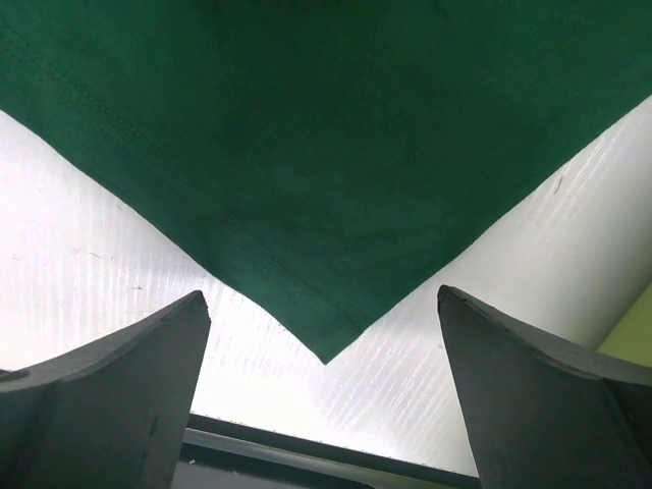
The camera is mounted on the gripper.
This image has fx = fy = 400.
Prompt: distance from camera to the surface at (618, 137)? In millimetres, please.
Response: The surface at (618, 137) sits about 137 millimetres away.

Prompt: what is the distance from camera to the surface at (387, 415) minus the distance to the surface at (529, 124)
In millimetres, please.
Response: My estimate is 72 millimetres.

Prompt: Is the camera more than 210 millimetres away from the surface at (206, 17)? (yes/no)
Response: no

